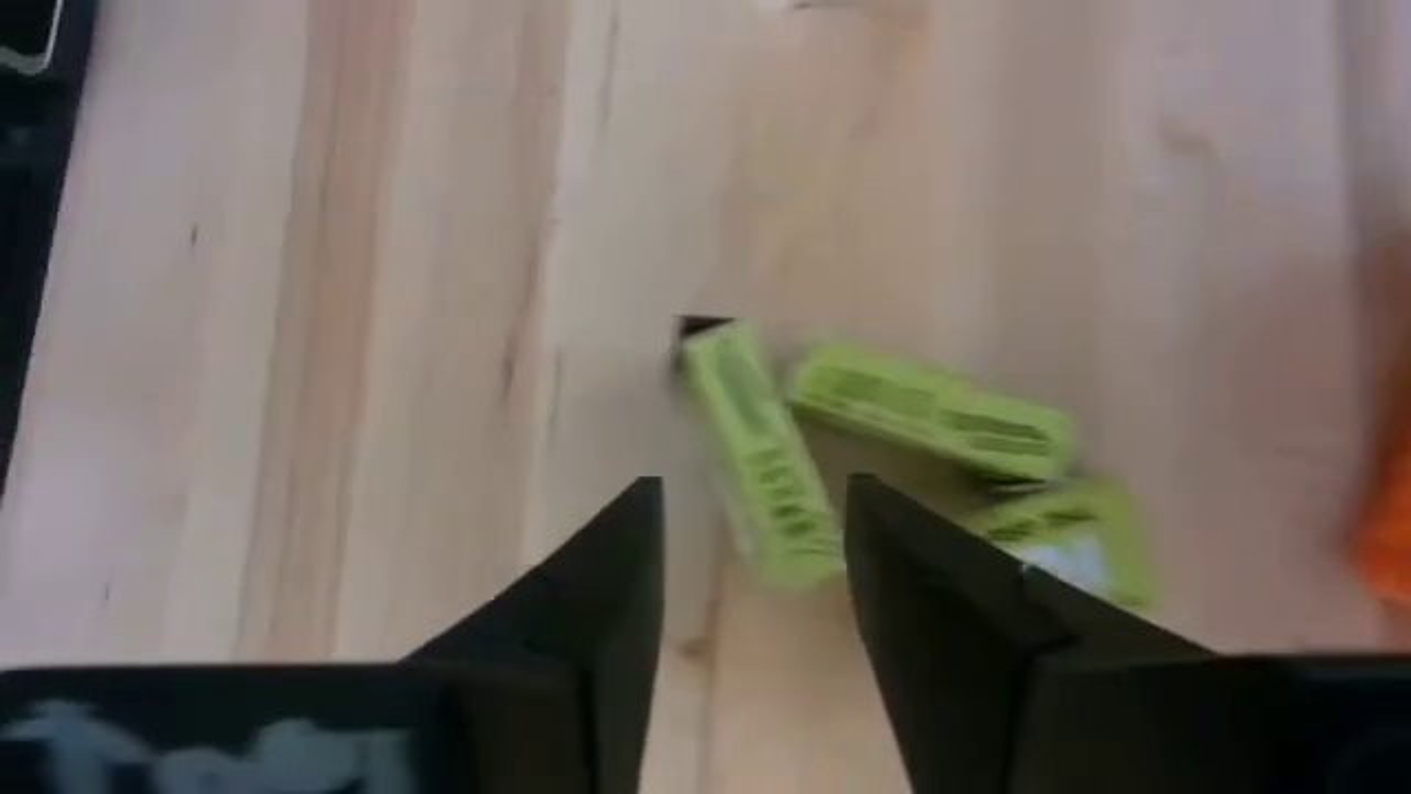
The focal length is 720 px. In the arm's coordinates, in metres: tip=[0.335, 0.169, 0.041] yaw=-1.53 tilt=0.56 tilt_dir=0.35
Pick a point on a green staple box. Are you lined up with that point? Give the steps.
Green staple box: at (785, 528)
Spot straight below the gripper: (786, 519)
Offset right in the picture ≈ 0.000 m
Offset up in the picture ≈ -0.001 m
Picture right, in the arm's axes = (cos(yaw), sin(yaw)) = (cos(-1.53), sin(-1.53)) = (0.041, -0.999)
Picture up, in the arm's axes = (-sin(yaw), cos(yaw)) = (0.999, 0.041)
Move = offset right × picture right + offset up × picture up = 0.000 × (0.041, -0.999) + (-0.001) × (0.999, 0.041) = (-0.001, 0.000) m
New position = tip + move = (0.335, 0.169) + (-0.001, 0.000) = (0.334, 0.169) m
Distance to move = √((-0.001)² + 0.000²) = 0.001 m
Lined up (within 0.02 m)? 0.001 < 0.02, so yes
